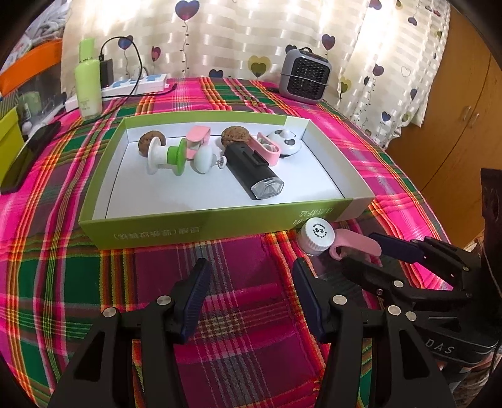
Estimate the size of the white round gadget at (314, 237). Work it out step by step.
Physical size ≈ 3.1 cm
Opposite edges: (303, 252), (327, 221)
Apparent size = √((327 − 303)² + (252 − 221)²) = 39 px
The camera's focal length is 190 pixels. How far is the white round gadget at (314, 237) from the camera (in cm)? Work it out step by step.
Depth = focal length × physical size ÷ apparent size = 190 × 3.1 ÷ 39 = 15.1 cm
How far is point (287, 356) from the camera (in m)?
0.097
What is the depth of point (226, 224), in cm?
12.6
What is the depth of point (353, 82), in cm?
53.4
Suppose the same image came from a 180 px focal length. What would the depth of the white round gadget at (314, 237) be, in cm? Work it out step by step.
Depth = focal length × physical size ÷ apparent size = 180 × 3.1 ÷ 39 = 14.3 cm
